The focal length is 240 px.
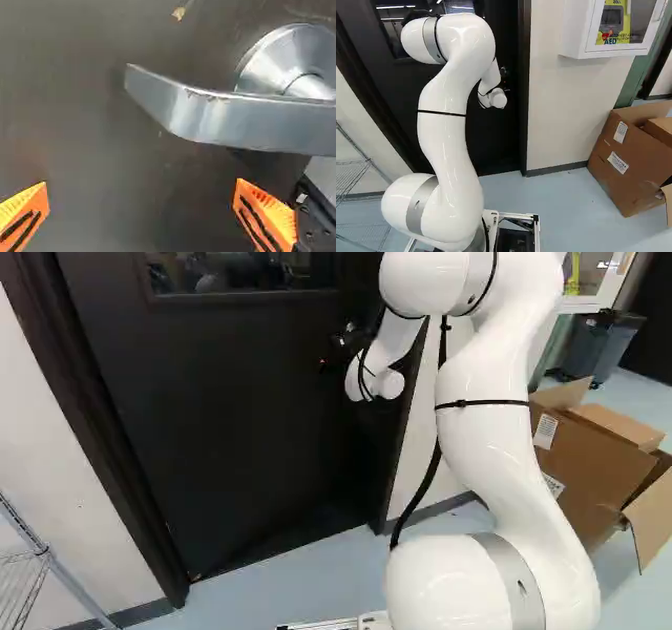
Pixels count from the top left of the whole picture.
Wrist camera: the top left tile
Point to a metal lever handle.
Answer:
(262,123)

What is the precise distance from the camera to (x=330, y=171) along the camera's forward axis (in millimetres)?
655

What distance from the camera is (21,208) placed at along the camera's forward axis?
0.440 ft

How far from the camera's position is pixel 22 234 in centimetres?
13.7

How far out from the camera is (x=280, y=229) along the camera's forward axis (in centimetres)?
13.3

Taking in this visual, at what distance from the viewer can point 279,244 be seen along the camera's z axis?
132 millimetres
